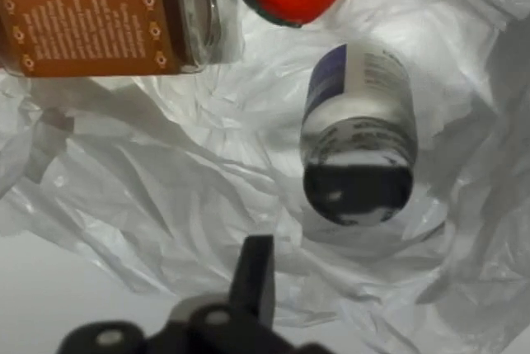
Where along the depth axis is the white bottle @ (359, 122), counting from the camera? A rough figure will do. 21 cm.
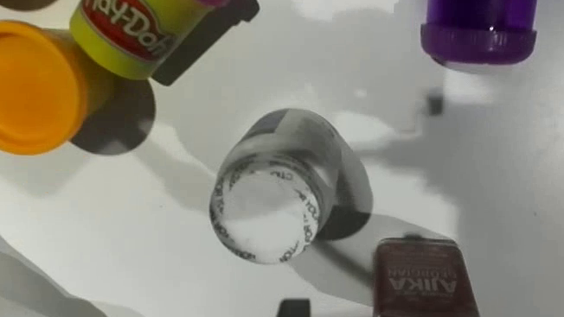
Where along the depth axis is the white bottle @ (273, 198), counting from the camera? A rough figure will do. 22 cm.
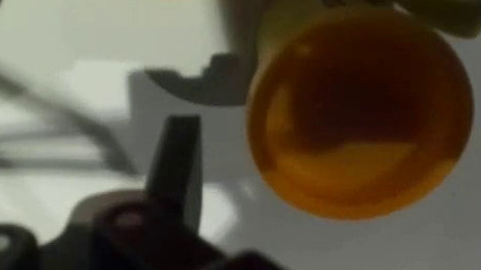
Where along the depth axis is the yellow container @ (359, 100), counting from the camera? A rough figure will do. 17 cm.
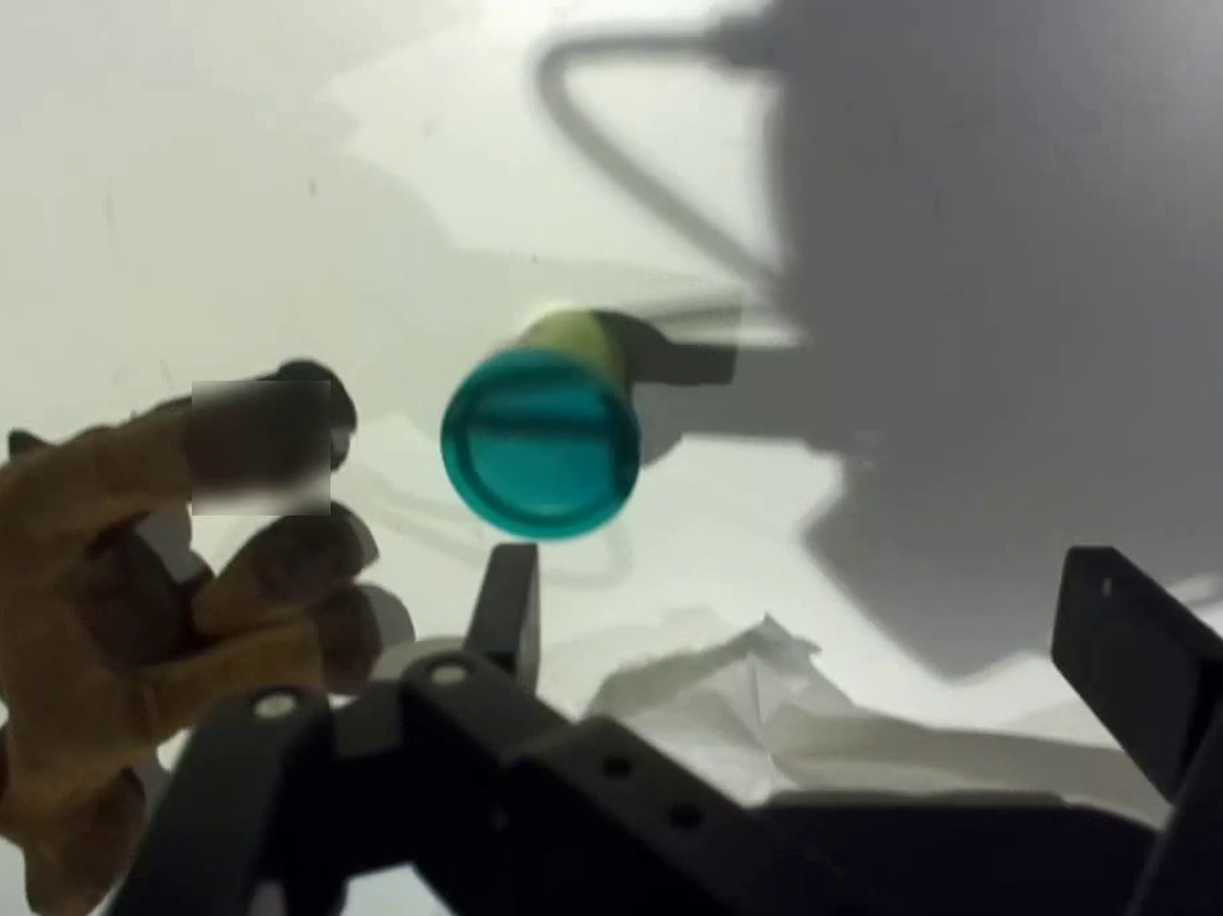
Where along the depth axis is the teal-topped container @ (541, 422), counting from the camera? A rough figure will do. 24 cm.
